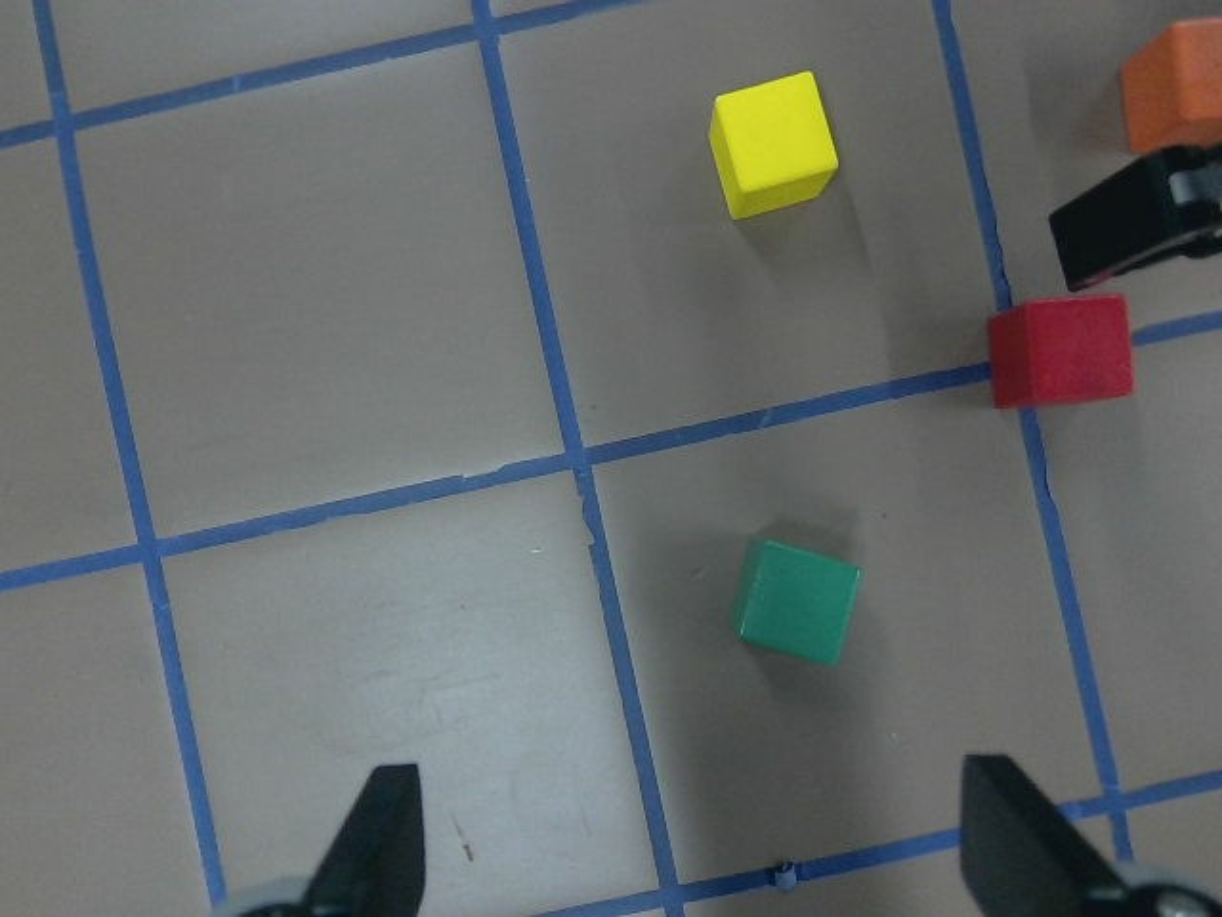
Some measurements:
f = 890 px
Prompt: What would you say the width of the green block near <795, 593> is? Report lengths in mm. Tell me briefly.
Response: The true width of the green block near <795, 593> is 52 mm.

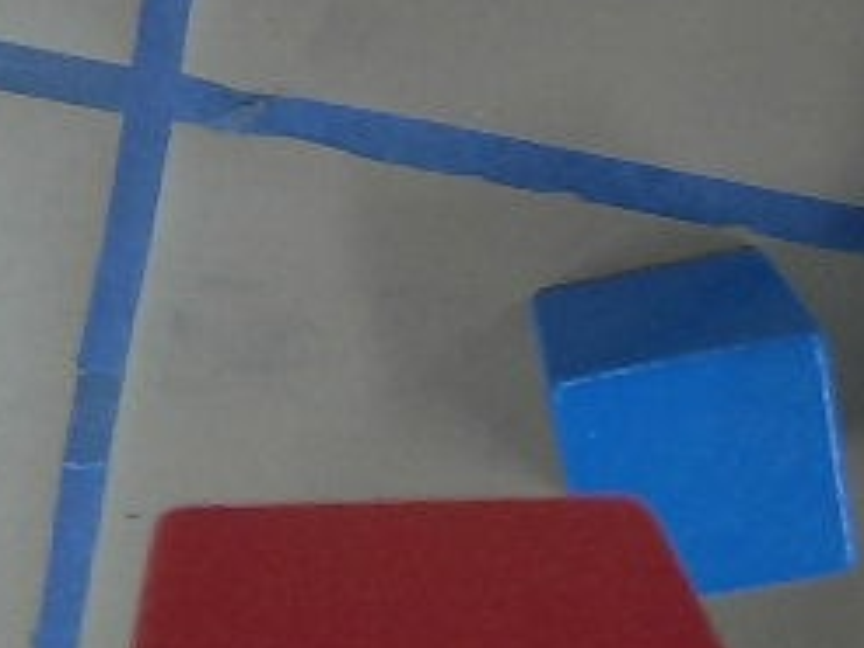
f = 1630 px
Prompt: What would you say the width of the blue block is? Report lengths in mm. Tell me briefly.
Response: The true width of the blue block is 49 mm.

